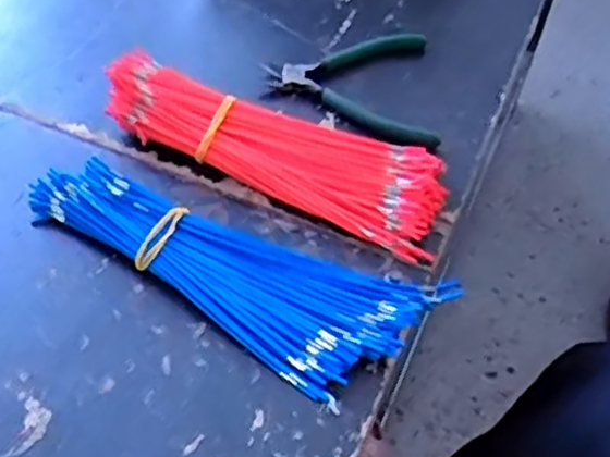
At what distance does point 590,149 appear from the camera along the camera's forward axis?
143.4 cm

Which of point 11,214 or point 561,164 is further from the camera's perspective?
point 561,164

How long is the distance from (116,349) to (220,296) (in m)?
0.067

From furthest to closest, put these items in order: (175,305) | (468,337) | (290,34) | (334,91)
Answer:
(468,337)
(290,34)
(334,91)
(175,305)

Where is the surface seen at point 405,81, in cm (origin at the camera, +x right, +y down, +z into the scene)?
(8.2, -12.0, 62.4)

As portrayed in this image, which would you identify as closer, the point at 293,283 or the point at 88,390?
the point at 88,390

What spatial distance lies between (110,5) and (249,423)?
42.0cm

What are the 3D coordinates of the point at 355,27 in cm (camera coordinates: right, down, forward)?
(4.5, -17.9, 68.3)

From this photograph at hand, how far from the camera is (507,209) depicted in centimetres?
130.1

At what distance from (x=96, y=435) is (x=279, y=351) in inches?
4.26

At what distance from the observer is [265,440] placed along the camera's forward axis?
41.5cm

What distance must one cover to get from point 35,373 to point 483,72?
0.426 meters

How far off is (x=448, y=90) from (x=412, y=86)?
0.097 feet

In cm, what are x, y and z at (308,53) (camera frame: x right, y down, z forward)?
(0.3, -14.8, 64.9)

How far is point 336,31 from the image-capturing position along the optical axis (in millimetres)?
679

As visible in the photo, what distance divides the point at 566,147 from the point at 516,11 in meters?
0.771

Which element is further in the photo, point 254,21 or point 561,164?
point 561,164

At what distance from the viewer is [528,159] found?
1410 millimetres

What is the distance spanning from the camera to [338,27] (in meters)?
0.682

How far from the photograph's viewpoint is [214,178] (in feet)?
1.763

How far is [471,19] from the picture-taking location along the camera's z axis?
2.292 ft

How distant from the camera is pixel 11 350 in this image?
1.445 ft

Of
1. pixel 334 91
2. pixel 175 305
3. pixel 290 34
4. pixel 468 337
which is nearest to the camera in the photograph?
pixel 175 305
